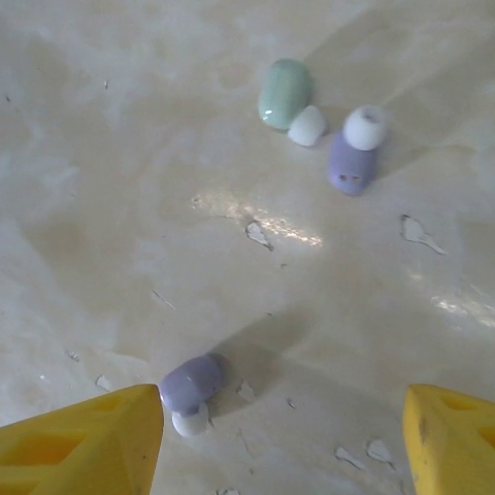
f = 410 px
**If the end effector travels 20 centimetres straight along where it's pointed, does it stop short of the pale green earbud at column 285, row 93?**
nope

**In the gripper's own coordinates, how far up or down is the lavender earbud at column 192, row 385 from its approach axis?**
The up/down offset of the lavender earbud at column 192, row 385 from the tool axis, in the gripper's frame, is 0.9 inches down.

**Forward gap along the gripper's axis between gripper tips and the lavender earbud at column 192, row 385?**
The forward offset of the lavender earbud at column 192, row 385 from the gripper's fingertips along the gripper's axis is 1.2 inches.

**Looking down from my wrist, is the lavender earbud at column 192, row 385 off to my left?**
yep

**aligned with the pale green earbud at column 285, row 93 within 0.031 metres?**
nope

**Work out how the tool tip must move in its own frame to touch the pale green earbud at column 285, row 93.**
In the end effector's own frame, reaching the pale green earbud at column 285, row 93 takes a move of 0.1 inches to the right, 2.5 inches up and 2.5 inches forward.

